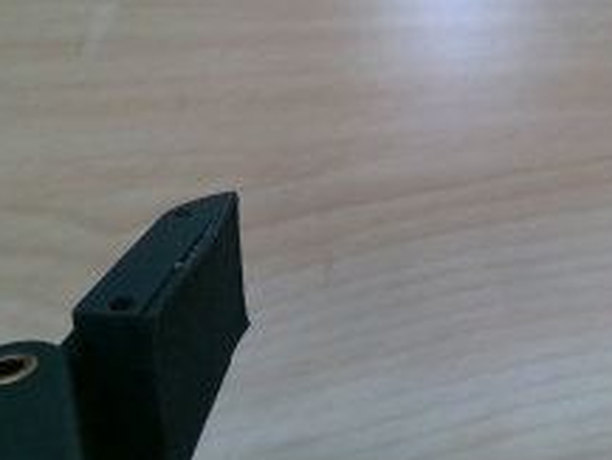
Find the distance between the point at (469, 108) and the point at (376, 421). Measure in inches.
4.1 in.

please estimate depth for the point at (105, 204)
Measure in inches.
7.2 in.

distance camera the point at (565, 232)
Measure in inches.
6.4 in.

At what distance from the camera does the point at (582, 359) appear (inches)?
5.6 in.

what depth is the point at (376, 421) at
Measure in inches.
5.6 in.

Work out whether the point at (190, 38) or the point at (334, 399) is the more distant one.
The point at (190, 38).

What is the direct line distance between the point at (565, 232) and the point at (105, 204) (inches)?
5.1 in.

